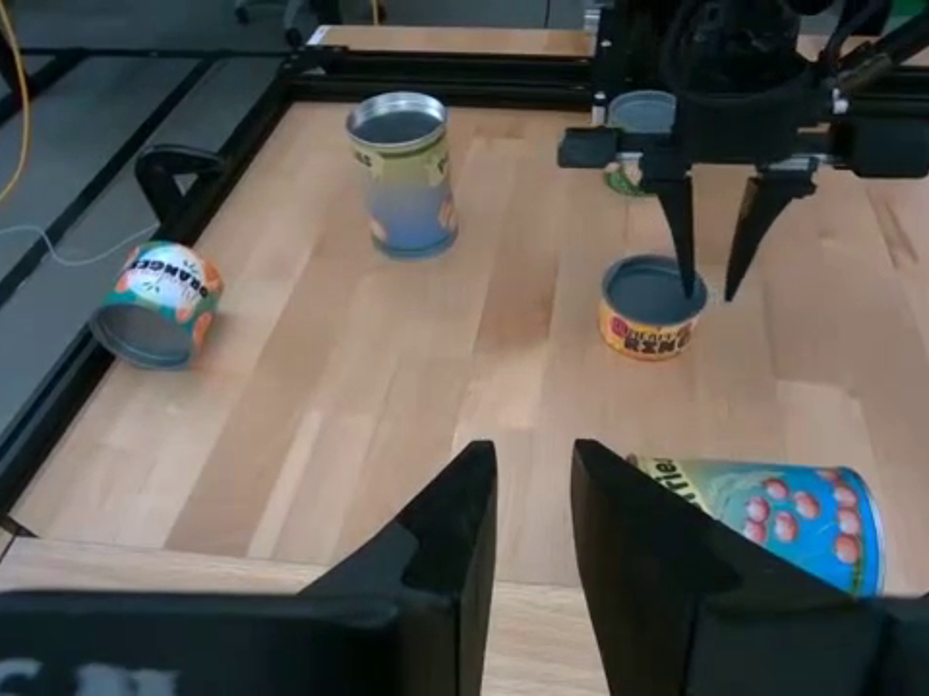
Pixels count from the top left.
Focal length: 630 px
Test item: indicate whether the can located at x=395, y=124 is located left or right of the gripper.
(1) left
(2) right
(1) left
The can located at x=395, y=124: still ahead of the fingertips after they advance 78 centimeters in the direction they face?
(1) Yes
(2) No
(2) No
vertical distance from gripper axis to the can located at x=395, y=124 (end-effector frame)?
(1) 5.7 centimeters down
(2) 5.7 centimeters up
(2) 5.7 centimeters up
